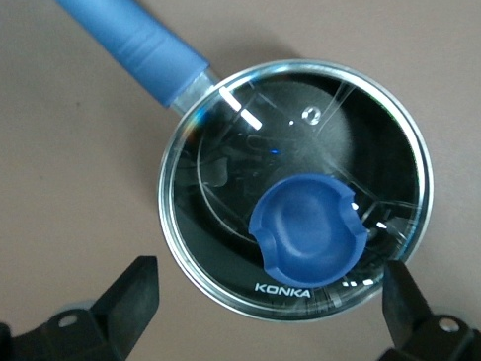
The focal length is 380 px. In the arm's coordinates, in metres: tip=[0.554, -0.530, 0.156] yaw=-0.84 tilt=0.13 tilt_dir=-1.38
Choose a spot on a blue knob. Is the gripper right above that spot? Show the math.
Blue knob: at (308, 225)
Where the gripper would land: (268, 254)
Offset right in the image ≈ 0.021 m
Offset up in the image ≈ 0.012 m
Image right, in the arm's axes = (cos(yaw), sin(yaw)) = (cos(-0.84), sin(-0.84)) = (0.667, -0.745)
Image up, in the arm's axes = (-sin(yaw), cos(yaw)) = (0.745, 0.667)
Move = offset right × image right + offset up × image up = 0.021 × (0.667, -0.745) + 0.012 × (0.745, 0.667) = (0.023, -0.008) m
Goal = tip + move = (0.554, -0.530) + (0.023, -0.008) = (0.577, -0.538) m
Length of the move = √(0.023² + (-0.008)²) = 0.024 m
Lined up (within 0.02 m)? 0.024 ≥ 0.02, so no
